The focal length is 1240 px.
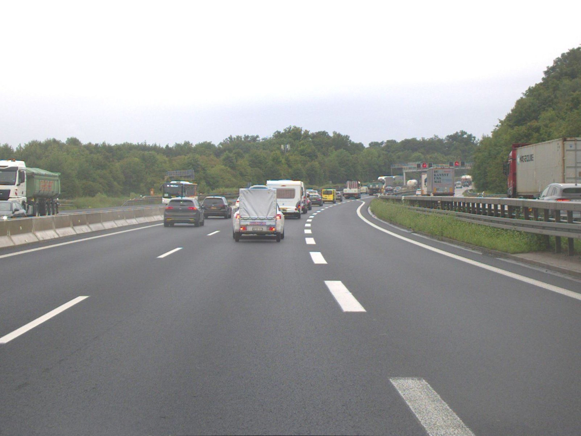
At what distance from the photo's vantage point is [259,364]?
11545mm

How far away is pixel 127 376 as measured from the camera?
34.6 feet

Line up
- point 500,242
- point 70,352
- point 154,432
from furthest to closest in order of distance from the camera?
1. point 500,242
2. point 70,352
3. point 154,432

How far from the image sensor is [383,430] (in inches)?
321

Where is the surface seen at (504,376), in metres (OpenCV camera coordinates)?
(1.83, 1.35, 10.66)

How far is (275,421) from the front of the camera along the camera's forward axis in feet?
28.1

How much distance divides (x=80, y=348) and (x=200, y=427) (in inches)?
177

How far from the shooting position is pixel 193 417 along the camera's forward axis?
8.57 m

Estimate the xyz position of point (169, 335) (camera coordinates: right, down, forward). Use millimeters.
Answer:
(-1347, 1302, 13872)

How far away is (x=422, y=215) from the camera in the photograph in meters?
63.0

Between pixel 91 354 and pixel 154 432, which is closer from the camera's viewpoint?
pixel 154 432

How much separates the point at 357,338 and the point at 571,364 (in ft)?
8.83

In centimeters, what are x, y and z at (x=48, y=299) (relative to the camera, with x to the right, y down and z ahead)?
(-354, 118, 1819)

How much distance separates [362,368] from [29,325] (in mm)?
5218

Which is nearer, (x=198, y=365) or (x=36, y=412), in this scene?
(x=36, y=412)

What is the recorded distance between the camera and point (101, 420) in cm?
853

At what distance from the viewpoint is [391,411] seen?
888cm

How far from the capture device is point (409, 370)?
1100cm

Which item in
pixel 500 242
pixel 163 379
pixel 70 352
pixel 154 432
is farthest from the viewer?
pixel 500 242

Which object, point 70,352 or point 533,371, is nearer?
point 533,371

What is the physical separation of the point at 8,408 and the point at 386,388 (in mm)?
3011

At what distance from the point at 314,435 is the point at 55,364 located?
164 inches

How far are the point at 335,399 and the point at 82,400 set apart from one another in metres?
1.91
